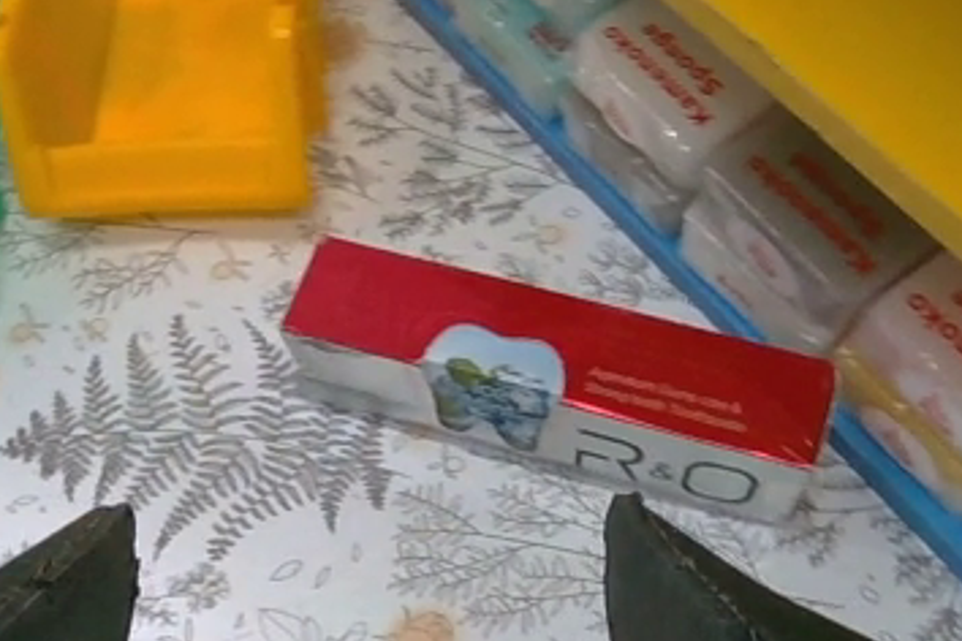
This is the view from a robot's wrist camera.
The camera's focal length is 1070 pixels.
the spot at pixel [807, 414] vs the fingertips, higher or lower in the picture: Higher.
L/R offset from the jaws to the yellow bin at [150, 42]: 10.6 centimetres left.
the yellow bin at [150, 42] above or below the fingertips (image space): Above.
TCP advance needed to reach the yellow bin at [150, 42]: 36.2 centimetres.
